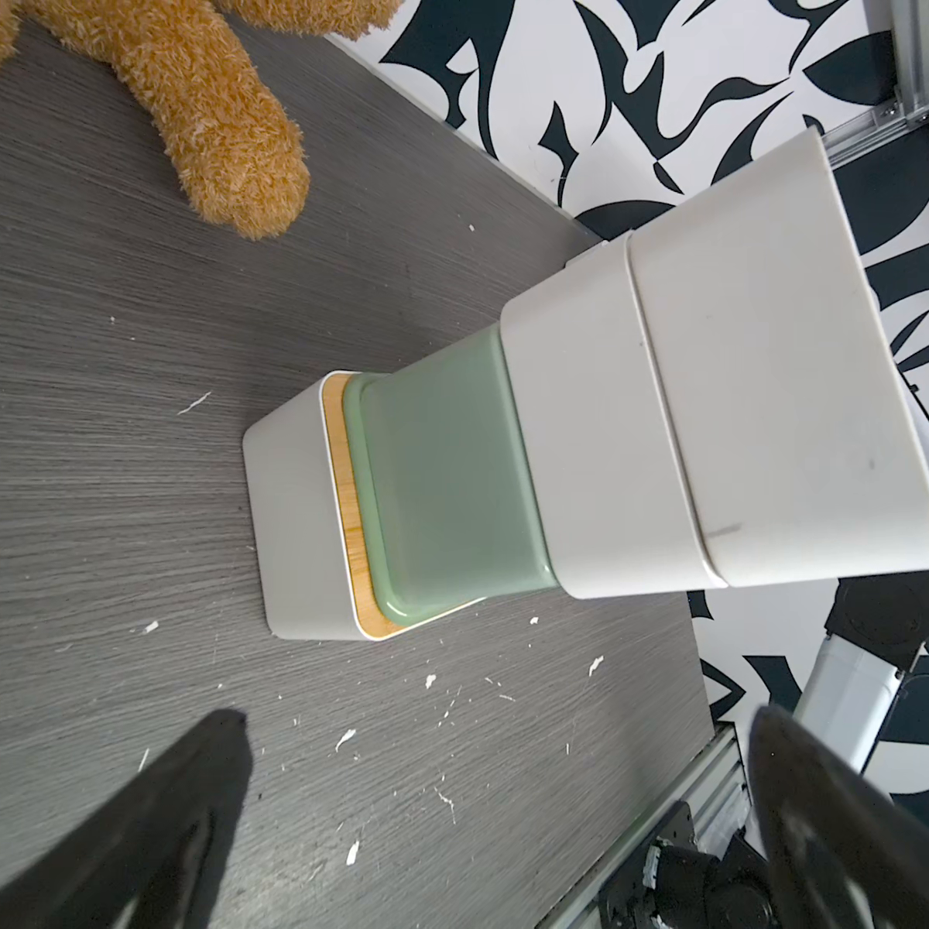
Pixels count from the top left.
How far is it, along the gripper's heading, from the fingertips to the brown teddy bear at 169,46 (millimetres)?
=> 265 millimetres.
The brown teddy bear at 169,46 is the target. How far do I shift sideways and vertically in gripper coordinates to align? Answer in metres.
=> Left 0.164 metres and up 0.140 metres.
